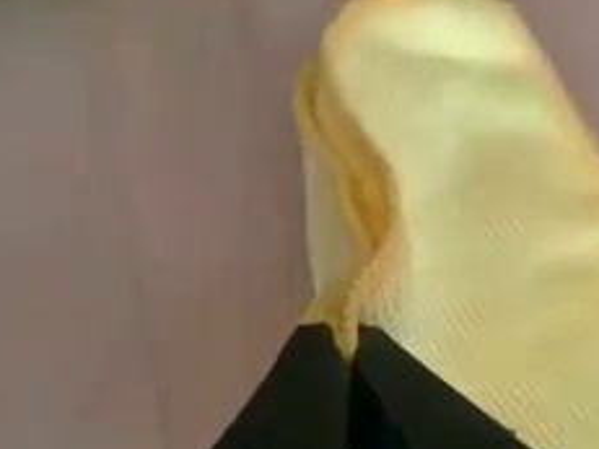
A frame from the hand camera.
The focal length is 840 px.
Query: For this image, determine the depth of the spot at pixel (493,398).
1. 19.0cm
2. 9.0cm
Result: 1
Query: How far into the scene is the spot at pixel (281,237), counting from the camera?
1. 5.6cm
2. 10.6cm
3. 19.8cm
Result: 3
Query: depth of the spot at pixel (187,14)
1. 20.2cm
2. 39.3cm
Result: 1
Query: what is distance of the spot at pixel (73,92) to the camera
1. 13.3cm
2. 8.8cm
3. 19.9cm
4. 5.9cm
Result: 3
Query: How far does the spot at pixel (530,133) lie from the point of view of this shot?
1. 52.8cm
2. 19.4cm
3. 87.0cm
4. 32.0cm
Result: 2
Query: What's the distance to the spot at pixel (128,27) from the camera position?
1. 54.4cm
2. 33.1cm
3. 20.1cm
4. 12.2cm
Result: 3
